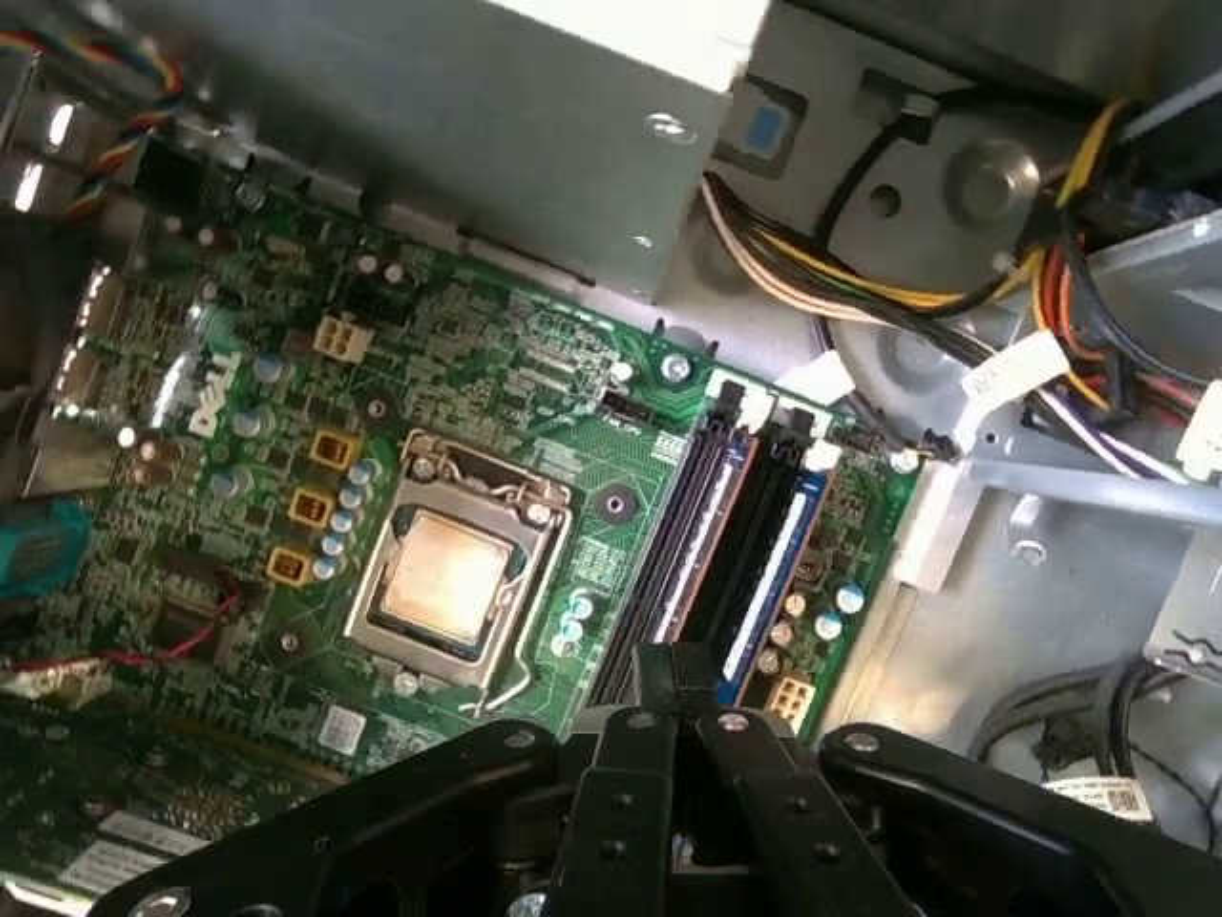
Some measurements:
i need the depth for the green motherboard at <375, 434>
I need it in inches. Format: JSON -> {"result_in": 8.7}
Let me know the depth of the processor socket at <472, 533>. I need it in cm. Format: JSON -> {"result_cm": 21.9}
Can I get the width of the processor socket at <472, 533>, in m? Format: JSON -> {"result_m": 0.051}
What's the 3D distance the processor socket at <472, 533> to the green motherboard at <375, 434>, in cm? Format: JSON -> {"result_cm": 4.1}
